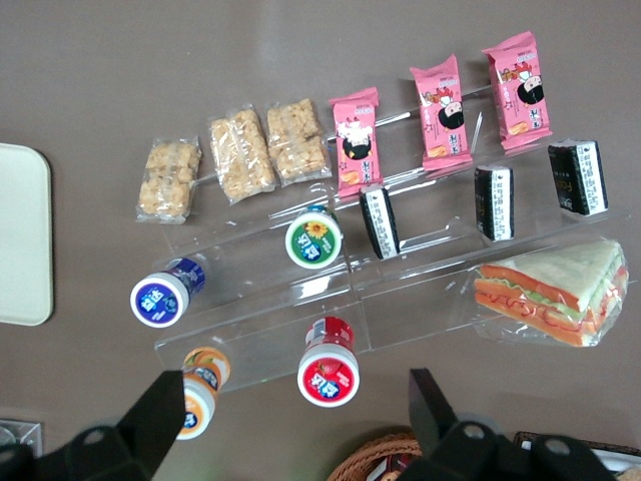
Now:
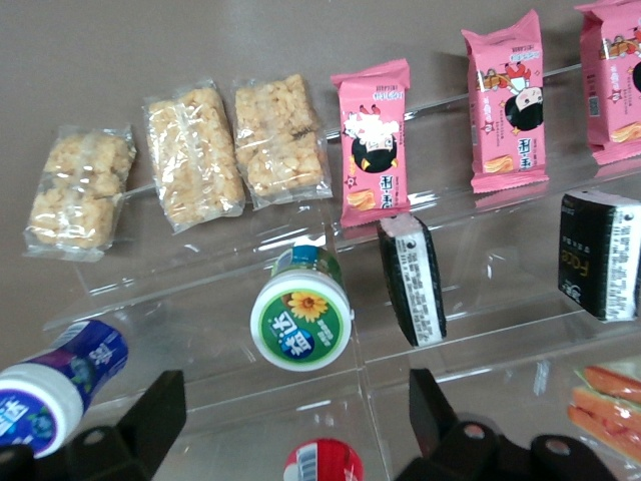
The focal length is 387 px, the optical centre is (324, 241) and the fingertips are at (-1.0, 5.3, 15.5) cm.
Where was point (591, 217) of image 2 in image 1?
[483, 179]
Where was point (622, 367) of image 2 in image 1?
[503, 263]
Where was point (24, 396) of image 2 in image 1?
[161, 287]
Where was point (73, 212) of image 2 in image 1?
[166, 193]
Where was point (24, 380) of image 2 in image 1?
[160, 278]
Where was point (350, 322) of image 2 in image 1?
[340, 239]
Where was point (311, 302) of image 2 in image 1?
[318, 227]
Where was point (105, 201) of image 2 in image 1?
[185, 185]
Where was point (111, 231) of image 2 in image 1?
[188, 206]
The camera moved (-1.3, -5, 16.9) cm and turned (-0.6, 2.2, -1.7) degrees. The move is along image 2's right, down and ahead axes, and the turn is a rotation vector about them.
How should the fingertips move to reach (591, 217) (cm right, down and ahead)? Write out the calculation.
In image 1: (483, 179)
Lens distortion: small
With the camera's turn undone = (483, 179) rotated by (0.6, -2.2, 1.7) degrees = (468, 180)
Shift in x = 468 - 591 = -123 px
Pixels from centre = 468 - 324 = 144 px
Depth = (focal length * move right - pixels from centre * move ahead) / shift = (387 * (-1.3) - 144 * 16.9) / (-123) = (-503.1 - 2433.6) / (-123) = -2936.7 / (-123) = 23.9 cm
Right of the camera ~ 16.7 cm
Down from the camera ~ -1.4 cm
Offset = (right, down, depth) - fingertips = (16.7, -1.4, 23.9) - (-1.0, 5.3, 15.5) = (17.7, -6.7, 8.4) cm
Would closing now pinch that exact spot? no
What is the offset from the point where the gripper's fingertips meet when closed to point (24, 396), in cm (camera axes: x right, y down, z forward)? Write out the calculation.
In image 1: (161, 287)
Lens distortion: small
With the camera's turn undone = (161, 287) rotated by (0.6, -2.2, 1.7) degrees = (142, 278)
Shift in x = 142 - 24 = 118 px
Pixels from centre = 142 - 324 = -182 px
Depth = (focal length * move right - pixels from centre * move ahead) / shift = (387 * (-1.3) - (-182) * 16.9) / 118 = (-503.1 - (-3075.8)) / 118 = 2572.7 / 118 = 21.8 cm
Right of the camera ~ -17.1 cm
Down from the camera ~ 8.9 cm
Offset = (right, down, depth) - fingertips = (-17.1, 8.9, 21.8) - (-1.0, 5.3, 15.5) = (-16.1, 3.6, 6.3) cm
Would closing now pinch that exact spot? no
